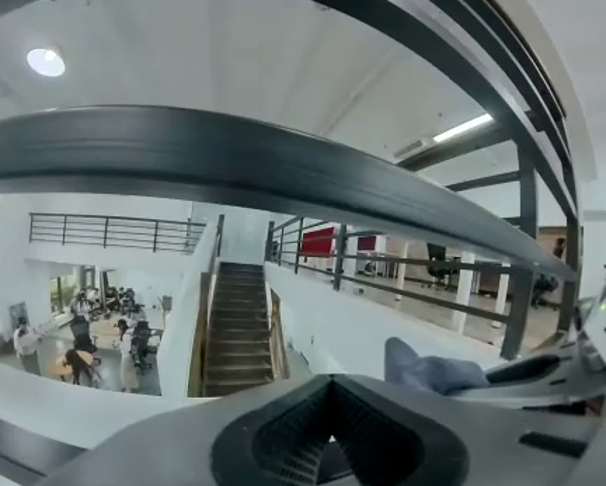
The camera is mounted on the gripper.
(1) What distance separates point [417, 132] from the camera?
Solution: 4.2m
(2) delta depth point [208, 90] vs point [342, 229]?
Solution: 2.3m
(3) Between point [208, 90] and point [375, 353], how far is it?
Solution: 5.6m
